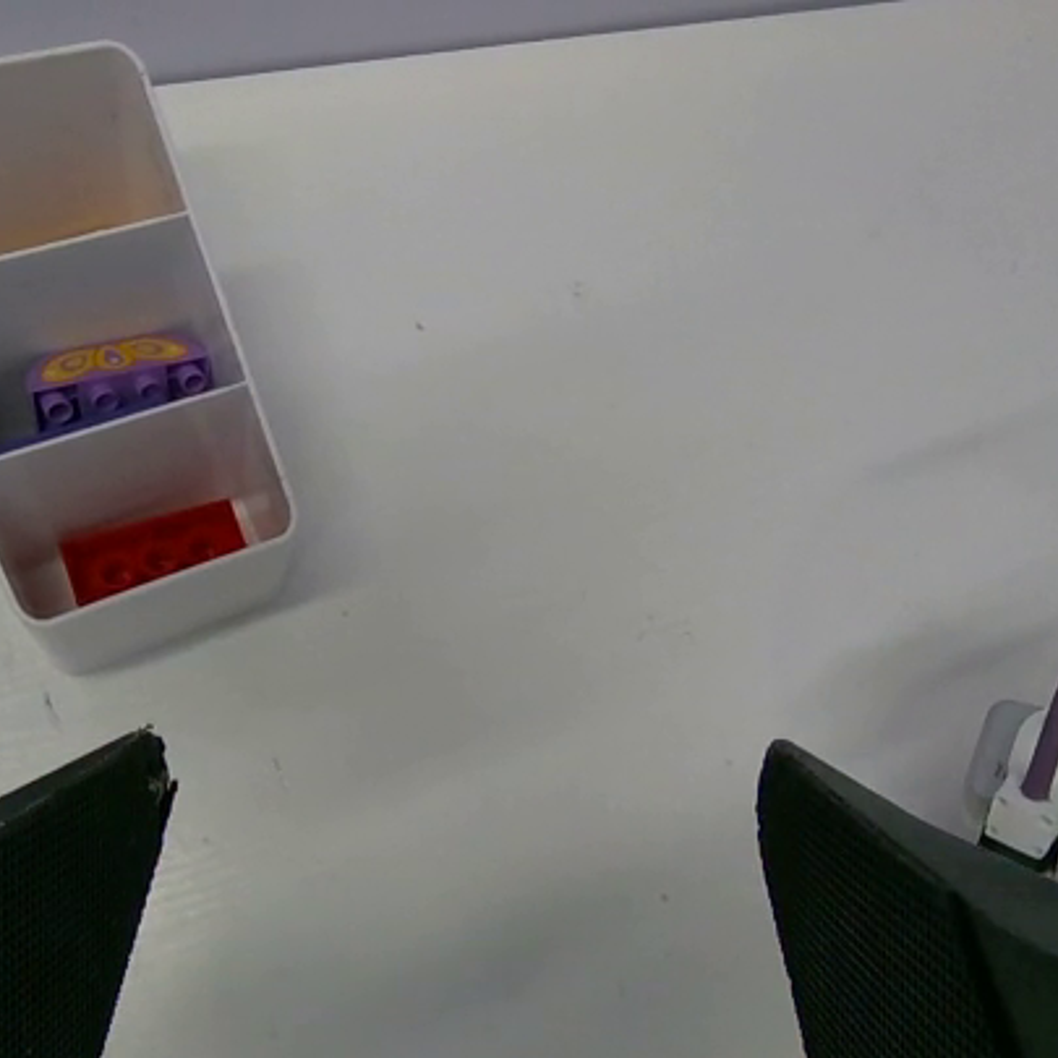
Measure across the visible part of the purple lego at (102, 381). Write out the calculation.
Real size ≈ 6.2 cm
Endpoints: (33, 400), (207, 353)
Size in the image = √((207 - 33)² + (400 - 353)²) = 180 px
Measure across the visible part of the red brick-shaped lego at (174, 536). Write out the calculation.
Real size ≈ 6.5 cm
Endpoints: (69, 574), (237, 514)
Size in the image = √((237 - 69)² + (574 - 514)²) = 178 px
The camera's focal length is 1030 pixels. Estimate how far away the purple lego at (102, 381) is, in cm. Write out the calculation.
Distance = focal length × real size / size in the image = 1030 × 6.2 / 180 = 35.5 cm
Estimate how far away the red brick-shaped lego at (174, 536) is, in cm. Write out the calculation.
Distance = focal length × real size / size in the image = 1030 × 6.5 / 178 = 37.6 cm
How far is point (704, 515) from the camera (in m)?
0.47
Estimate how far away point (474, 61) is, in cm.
51.3
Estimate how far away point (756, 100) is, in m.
0.55
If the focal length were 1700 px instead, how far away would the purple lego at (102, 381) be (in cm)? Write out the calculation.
Distance = focal length × real size / size in the image = 1700 × 6.2 / 180 = 58.6 cm
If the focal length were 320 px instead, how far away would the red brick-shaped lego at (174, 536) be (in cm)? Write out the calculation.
Distance = focal length × real size / size in the image = 320 × 6.5 / 178 = 11.7 cm
